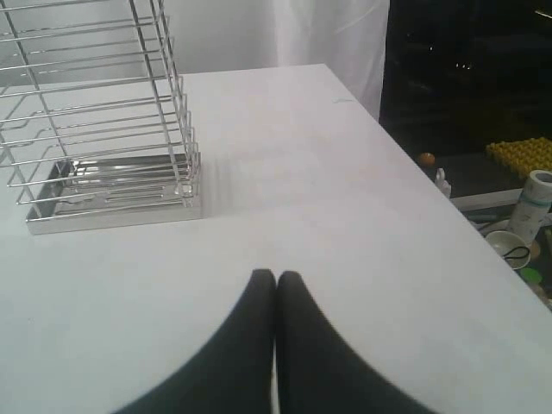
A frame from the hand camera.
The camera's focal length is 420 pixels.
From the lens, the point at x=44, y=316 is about 329 millimeters away.
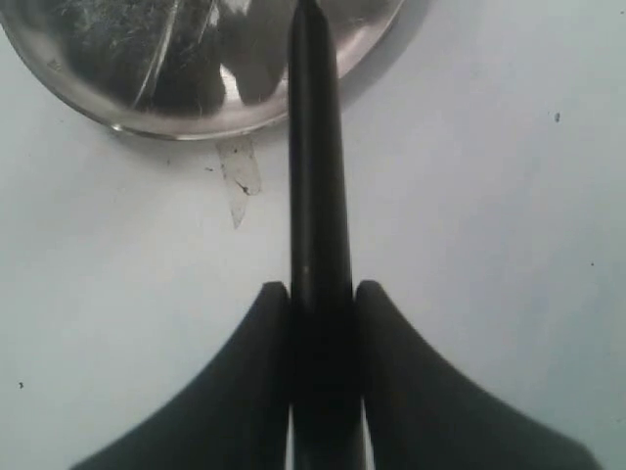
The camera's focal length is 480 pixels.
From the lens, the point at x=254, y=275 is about 282 millimeters away.
